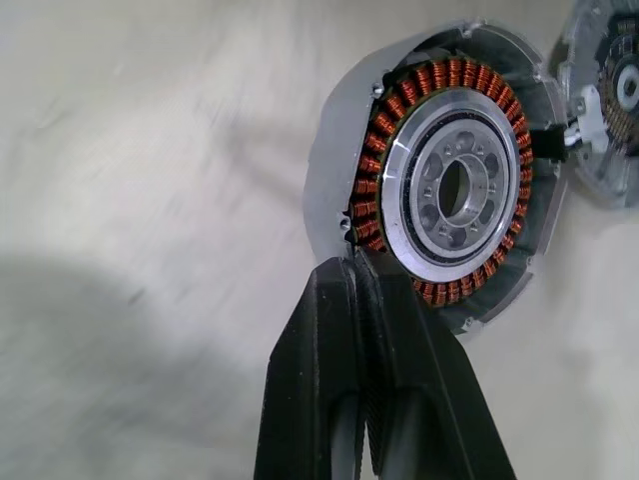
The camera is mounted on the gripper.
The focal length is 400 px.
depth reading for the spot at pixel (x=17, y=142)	11.6 centimeters
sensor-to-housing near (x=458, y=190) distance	12.5 centimeters
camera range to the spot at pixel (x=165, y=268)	13.0 centimeters
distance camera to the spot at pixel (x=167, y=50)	12.2 centimeters
